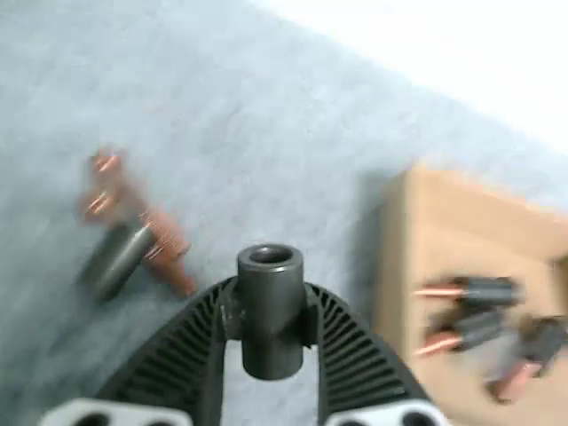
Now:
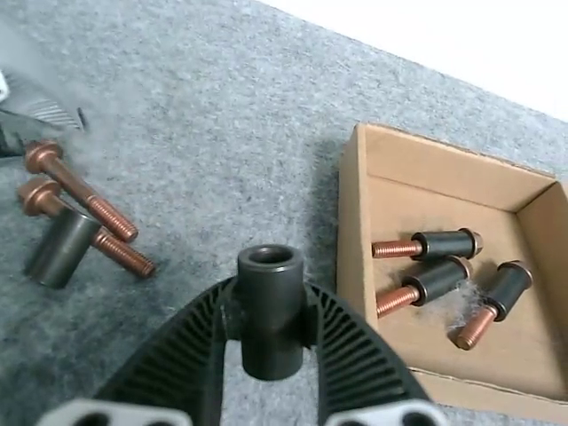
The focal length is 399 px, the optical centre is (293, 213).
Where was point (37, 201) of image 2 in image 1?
[95, 213]
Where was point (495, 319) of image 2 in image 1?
[532, 375]
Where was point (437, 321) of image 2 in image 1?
[474, 372]
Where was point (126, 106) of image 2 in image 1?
[185, 125]
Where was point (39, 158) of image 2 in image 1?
[101, 170]
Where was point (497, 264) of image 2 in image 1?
[535, 318]
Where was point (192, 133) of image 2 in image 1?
[243, 155]
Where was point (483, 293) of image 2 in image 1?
[520, 347]
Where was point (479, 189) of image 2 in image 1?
[527, 237]
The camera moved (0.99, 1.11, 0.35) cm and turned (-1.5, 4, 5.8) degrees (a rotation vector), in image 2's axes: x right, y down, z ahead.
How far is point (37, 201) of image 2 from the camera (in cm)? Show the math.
Match in image 1: (95, 213)
Lens distortion: small
With the camera's turn undone = (95, 213) rotated by (1.5, -4, -5.8) degrees = (60, 225)
Parallax in y = 225 − 201 = 24 px
Pixels from centre = 225 − 213 = 12 px
Depth = (focal length × move down − pixels from centre × move ahead) / parallax = (399 × 1.11 − 12 × 0.35) / 24 = (442.89 − 4.2) / 24 = 438.69 / 24 = 18.3 cm
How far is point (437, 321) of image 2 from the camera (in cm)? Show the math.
Match in image 1: (474, 372)
Lens distortion: small
With the camera's turn undone = (474, 372) rotated by (1.5, -4, -5.8) degrees = (454, 339)
Parallax in y = 339 − 321 = 18 px
Pixels from centre = 339 − 213 = 126 px
Depth = (focal length × move down − pixels from centre × move ahead) / parallax = (399 × 1.11 − 126 × 0.35) / 18 = (442.89 − 44.1) / 18 = 398.79 / 18 = 22.2 cm
